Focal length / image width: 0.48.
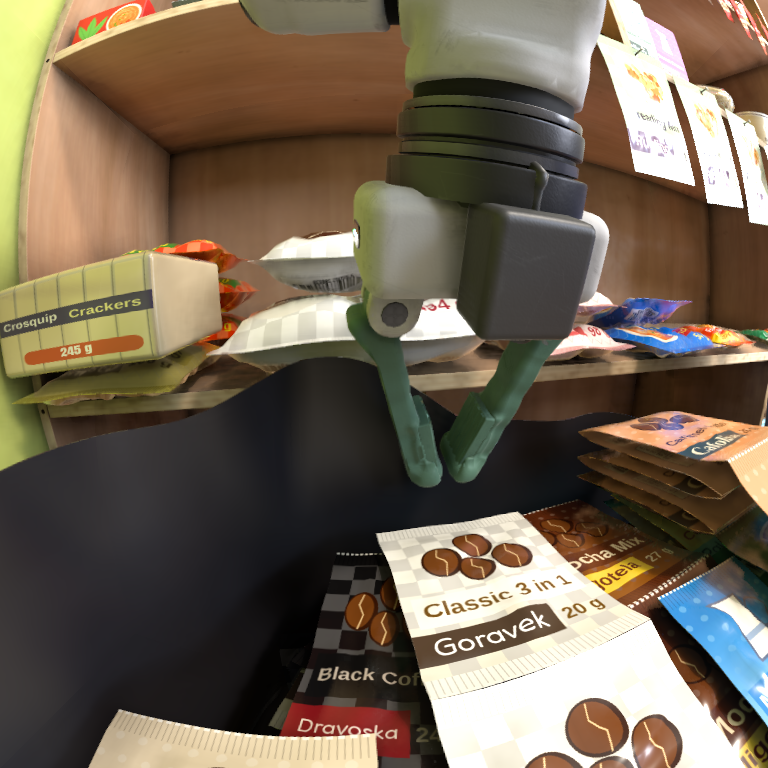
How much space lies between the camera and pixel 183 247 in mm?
270

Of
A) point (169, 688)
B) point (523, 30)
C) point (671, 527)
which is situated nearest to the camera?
point (523, 30)

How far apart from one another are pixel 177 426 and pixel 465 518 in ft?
0.63

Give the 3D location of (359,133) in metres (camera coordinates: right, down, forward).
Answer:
(-0.036, -0.364, 0.451)

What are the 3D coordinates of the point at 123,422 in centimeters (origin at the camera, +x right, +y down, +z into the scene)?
(-28.0, 4.1, 32.7)

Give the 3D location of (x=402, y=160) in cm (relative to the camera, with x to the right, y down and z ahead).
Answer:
(0.5, -6.5, 9.4)

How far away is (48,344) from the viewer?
157 millimetres

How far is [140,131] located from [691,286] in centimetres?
103.2

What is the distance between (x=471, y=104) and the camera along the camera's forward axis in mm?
76

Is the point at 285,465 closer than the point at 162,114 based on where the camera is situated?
Yes

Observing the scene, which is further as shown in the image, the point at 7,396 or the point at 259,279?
the point at 259,279

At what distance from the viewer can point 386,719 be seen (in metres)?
0.07

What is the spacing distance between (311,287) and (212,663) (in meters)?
0.24

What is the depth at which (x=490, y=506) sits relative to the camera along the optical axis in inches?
9.25

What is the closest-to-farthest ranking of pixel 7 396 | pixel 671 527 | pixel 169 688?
pixel 169 688 → pixel 671 527 → pixel 7 396

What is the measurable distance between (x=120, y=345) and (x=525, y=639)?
227 mm

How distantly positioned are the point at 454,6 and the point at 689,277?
33.56 inches

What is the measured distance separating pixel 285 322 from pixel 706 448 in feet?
0.78

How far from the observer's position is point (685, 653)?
0.07 meters

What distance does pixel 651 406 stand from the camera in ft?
1.92

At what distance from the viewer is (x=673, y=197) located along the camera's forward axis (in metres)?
0.54

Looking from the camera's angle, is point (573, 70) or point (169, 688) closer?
point (573, 70)

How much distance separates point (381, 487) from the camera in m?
0.20
